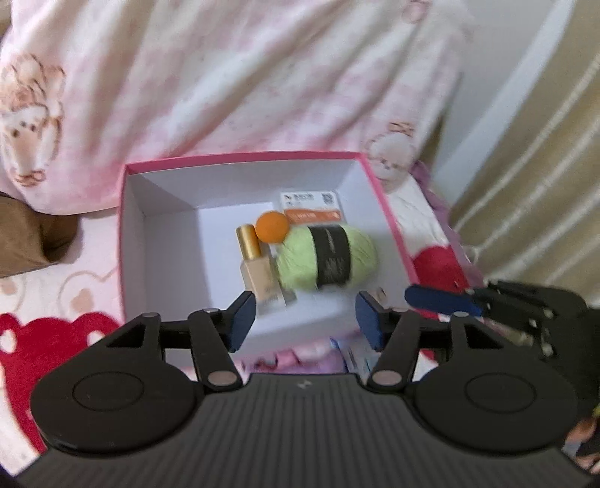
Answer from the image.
Along the camera's viewing axis, the spot at 379,25 is 25 centimeters out.
In the real scene, the spot at 115,45 and the spot at 379,25 are separated by 28 centimeters, point to point.
The camera sees the spot at 72,204 at a depth of 25 centimeters.
The spot at 337,88 is at a depth of 30 centimeters.
The actual distance between the spot at 72,204 and the spot at 465,85 is close to 89 centimeters.
